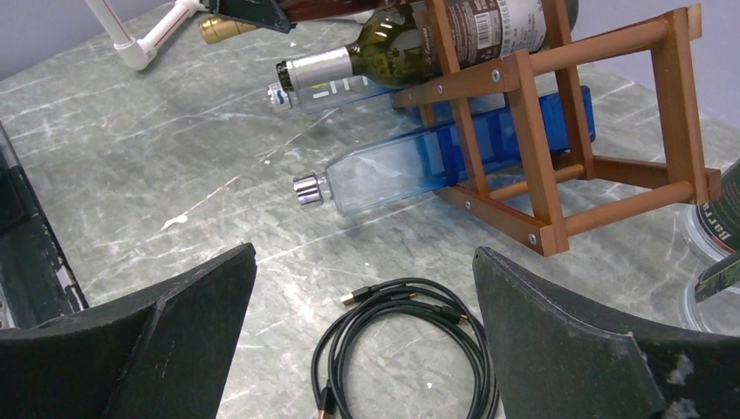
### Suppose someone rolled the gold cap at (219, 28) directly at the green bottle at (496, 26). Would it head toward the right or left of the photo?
Right.

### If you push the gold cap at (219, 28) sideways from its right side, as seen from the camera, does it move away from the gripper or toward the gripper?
Away from the gripper.

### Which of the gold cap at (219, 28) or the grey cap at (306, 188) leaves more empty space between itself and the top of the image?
The grey cap.

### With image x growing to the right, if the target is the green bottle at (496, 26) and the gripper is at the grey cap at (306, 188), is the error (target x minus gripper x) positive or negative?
Positive.

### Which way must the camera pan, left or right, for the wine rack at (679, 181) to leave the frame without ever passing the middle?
Left.

